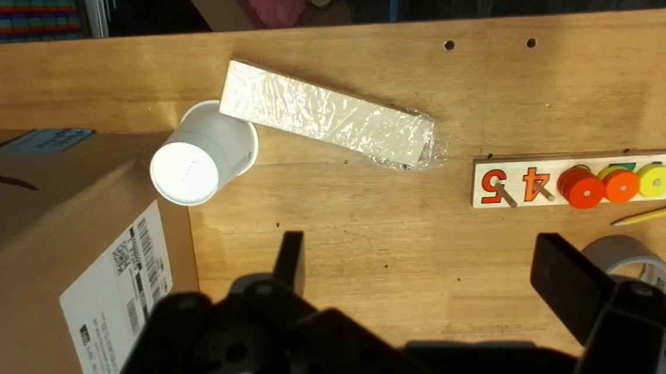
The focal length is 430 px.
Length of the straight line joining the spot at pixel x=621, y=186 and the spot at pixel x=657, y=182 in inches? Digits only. 1.9
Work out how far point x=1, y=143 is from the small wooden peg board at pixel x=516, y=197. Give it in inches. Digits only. 21.8
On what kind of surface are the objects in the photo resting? The objects are resting on a wooden surface.
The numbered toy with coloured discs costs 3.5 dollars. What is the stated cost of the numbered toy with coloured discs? The stated cost of the toy is 3.5 dollars.
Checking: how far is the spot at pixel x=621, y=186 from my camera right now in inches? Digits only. 18.1
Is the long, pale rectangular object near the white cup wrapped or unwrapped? It is wrapped in clear plastic.
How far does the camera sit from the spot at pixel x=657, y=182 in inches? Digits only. 18.4
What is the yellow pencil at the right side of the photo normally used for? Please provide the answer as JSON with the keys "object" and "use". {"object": "yellow pencil", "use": "writing or drawing"}
